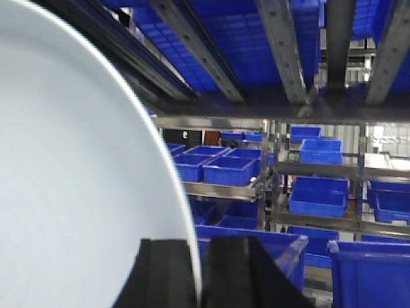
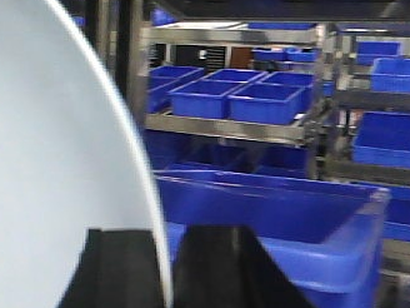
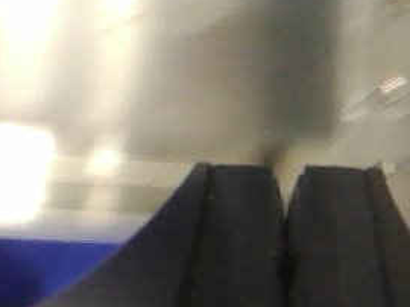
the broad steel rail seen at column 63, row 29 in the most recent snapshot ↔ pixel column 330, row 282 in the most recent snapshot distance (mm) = 158
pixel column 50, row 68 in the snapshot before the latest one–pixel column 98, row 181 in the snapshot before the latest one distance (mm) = 27
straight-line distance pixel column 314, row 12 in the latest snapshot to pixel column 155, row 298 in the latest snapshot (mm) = 170
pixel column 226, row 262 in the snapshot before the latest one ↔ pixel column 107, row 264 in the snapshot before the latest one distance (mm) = 20
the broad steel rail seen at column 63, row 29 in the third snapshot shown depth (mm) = 223
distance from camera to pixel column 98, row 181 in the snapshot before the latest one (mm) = 137
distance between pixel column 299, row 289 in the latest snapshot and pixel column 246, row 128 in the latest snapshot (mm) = 156
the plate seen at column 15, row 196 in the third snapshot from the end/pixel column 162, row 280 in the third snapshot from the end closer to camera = pixel column 162, row 280 in the third snapshot from the end
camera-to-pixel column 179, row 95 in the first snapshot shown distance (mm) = 1095
